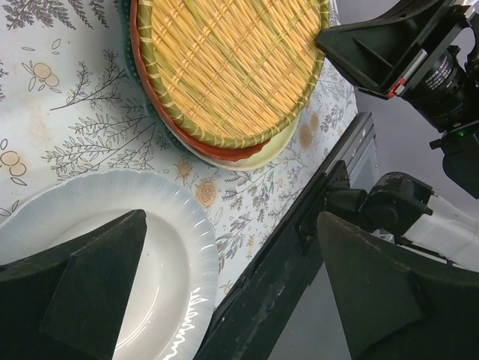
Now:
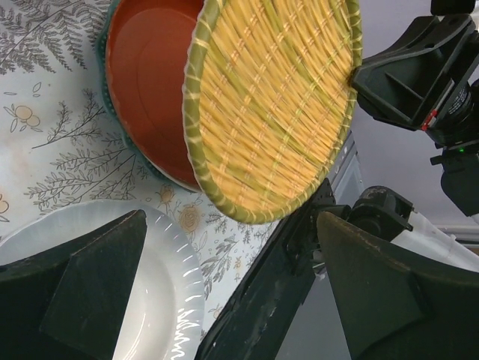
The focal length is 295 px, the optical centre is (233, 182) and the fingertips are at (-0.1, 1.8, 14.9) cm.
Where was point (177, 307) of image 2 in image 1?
[191, 282]
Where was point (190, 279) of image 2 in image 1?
[205, 254]
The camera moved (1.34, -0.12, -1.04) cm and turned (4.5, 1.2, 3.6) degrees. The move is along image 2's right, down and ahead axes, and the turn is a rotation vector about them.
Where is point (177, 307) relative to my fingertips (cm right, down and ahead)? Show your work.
Match in image 1: (191, 282)
Lens distortion: small
Corrected for the turn = (191, 282) rotated by (-4.5, -1.2, -3.6) degrees = (191, 312)
Disparity in x = 191 - 177 = 14 px
Pixels from centre = 191 - 233 = -42 px
Depth = (focal length · move right - pixels from centre · move ahead) / disparity = (295 · 1.34 - (-42) · (-1.04)) / 14 = (395.3 - 43.68) / 14 = 351.62 / 14 = 25.1 cm
Right of the camera = (x - centre x) · depth / focal length = (177 - 233) · 25.1 / 295 = -4.8 cm
Down from the camera = (y - centre y) · depth / focal length = (307 - 182) · 25.1 / 295 = 10.6 cm
Offset = (right, down, depth) - fingertips = (-4.8, 10.6, 25.1) - (-0.1, 1.8, 14.9) = (-4.7, 8.8, 10.2) cm
Between the fingers? no
